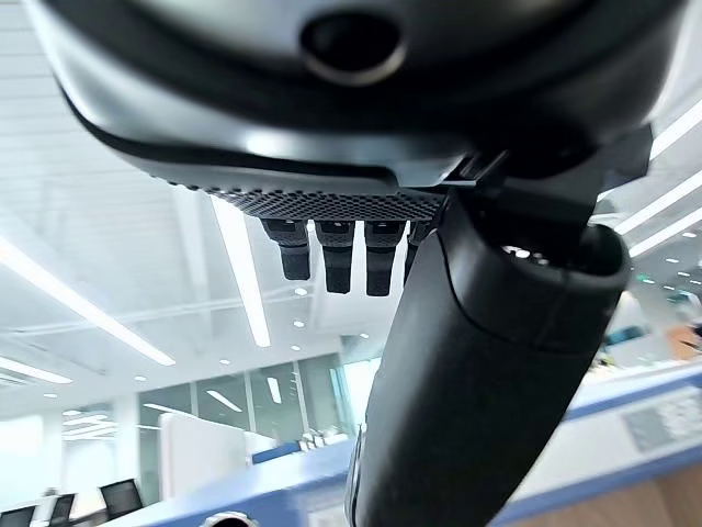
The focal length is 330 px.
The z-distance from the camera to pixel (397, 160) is 5.9 cm.
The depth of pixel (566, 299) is 5.5 cm.
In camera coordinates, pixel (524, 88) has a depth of 4.8 cm.
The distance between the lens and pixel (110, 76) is 4.6 cm.
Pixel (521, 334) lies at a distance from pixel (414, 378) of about 2.4 cm.
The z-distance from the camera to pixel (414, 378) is 7.0 cm.
